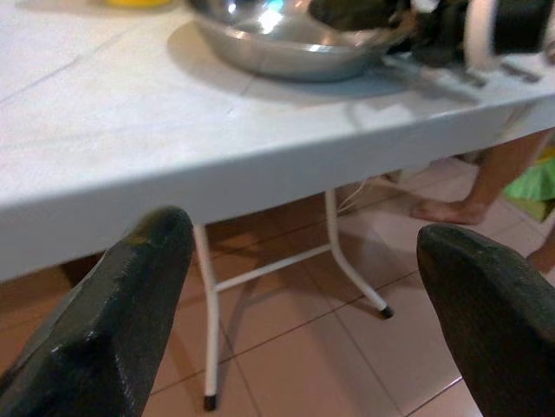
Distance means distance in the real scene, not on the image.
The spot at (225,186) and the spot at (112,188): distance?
Straight line: 5.6 cm.

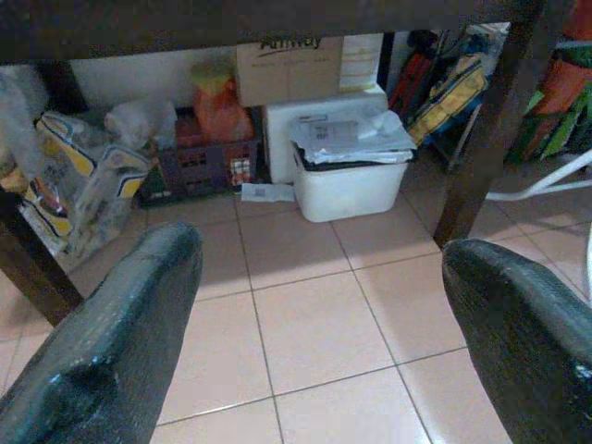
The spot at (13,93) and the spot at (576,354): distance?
Straight line: 117.4 cm.

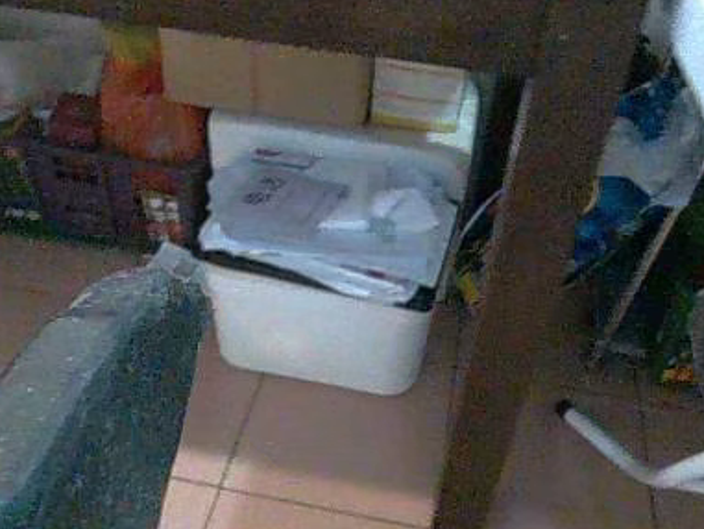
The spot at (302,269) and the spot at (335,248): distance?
Straight line: 4.8 cm.

